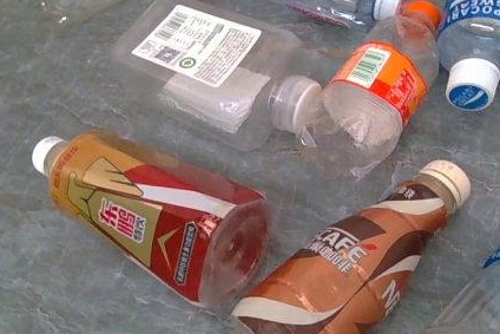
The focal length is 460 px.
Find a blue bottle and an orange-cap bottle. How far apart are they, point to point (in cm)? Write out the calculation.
Blue bottle: pixel (489, 28), depth ≈ 29.7 cm
Orange-cap bottle: pixel (374, 96), depth ≈ 28.8 cm
Difference across the image ≈ 9.0 cm
Depth difference = 29.7 - 28.8 = 0.9 cm
Distance = √(difference across the image² + depth difference²) = √(9.0² + 0.9²) = 9.0 cm
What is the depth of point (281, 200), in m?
0.328
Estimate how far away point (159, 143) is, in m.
0.373
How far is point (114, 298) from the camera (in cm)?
31.5
